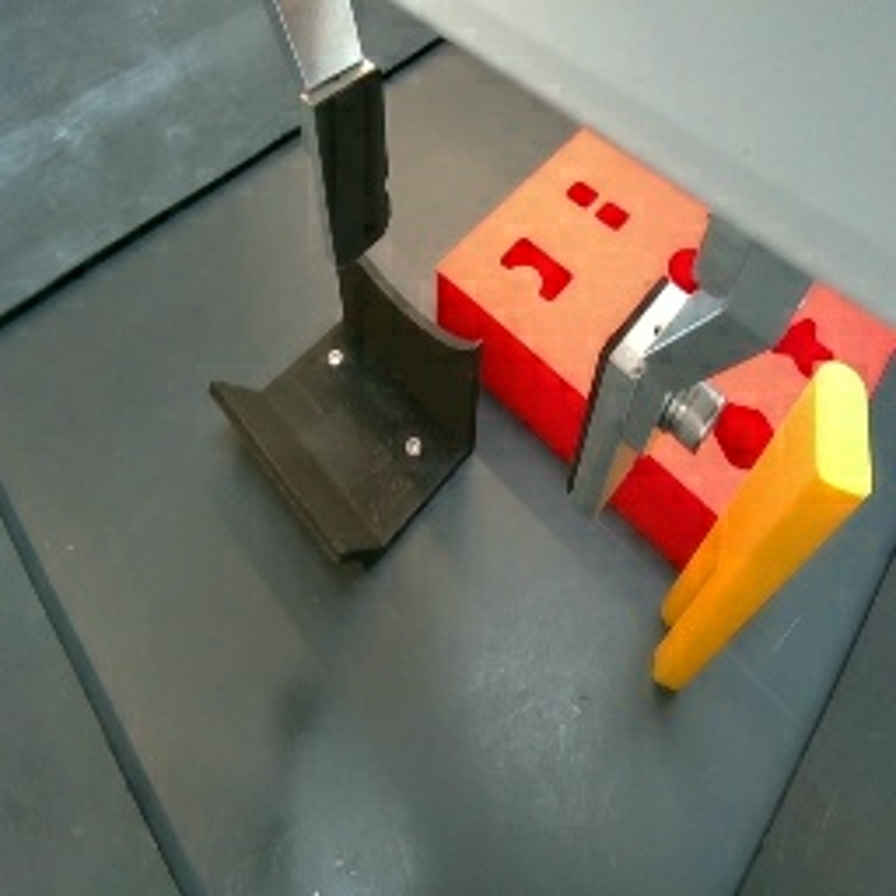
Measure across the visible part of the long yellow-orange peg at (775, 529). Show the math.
Actual span ~ 14.6 cm
Edge pixels: (667, 688), (867, 397)
Apparent span = sqrt((867 - 667)**2 + (688 - 397)**2) = 353 px
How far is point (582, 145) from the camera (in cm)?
39.8
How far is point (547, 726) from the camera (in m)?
0.27
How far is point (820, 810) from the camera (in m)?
0.24
